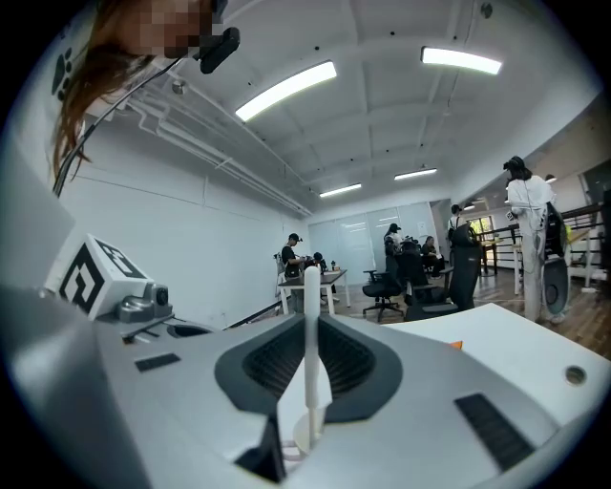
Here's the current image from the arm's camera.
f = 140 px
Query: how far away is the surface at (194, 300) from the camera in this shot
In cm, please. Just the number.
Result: 171
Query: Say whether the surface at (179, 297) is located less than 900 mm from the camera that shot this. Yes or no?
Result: no
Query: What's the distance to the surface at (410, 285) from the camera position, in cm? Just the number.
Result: 143
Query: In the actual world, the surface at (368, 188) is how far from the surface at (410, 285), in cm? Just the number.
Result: 409
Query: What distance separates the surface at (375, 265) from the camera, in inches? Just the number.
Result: 172
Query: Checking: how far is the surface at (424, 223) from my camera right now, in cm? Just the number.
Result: 391
